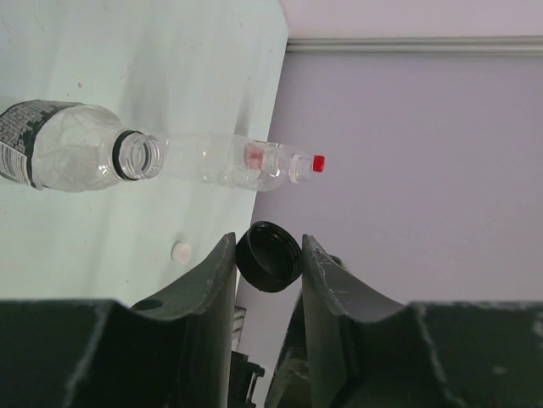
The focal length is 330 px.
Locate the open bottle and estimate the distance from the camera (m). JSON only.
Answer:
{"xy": [76, 157], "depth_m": 0.193}

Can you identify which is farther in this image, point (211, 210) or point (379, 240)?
point (379, 240)

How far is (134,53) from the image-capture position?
37.4cm

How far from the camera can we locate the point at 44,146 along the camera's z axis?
7.48 inches

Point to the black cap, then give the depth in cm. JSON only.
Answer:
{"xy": [269, 255], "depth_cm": 14.8}

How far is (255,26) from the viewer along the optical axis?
67.1 cm

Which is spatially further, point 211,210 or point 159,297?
point 211,210

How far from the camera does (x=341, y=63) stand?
2.927ft

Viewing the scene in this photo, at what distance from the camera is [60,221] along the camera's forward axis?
1.036ft

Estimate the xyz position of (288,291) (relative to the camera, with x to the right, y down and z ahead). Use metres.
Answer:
(0.034, 0.209, 0.820)

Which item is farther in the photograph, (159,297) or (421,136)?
(421,136)

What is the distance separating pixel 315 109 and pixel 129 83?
1.955ft

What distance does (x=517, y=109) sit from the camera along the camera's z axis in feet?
2.472

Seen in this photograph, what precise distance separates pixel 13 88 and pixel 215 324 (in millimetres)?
284

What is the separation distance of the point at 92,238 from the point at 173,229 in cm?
14.8

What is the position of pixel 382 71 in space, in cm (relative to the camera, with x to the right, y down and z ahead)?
(28.0, -35.0, 85.7)

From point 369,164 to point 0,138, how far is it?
744 mm

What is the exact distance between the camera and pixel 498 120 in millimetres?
760

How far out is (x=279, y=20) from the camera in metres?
0.794
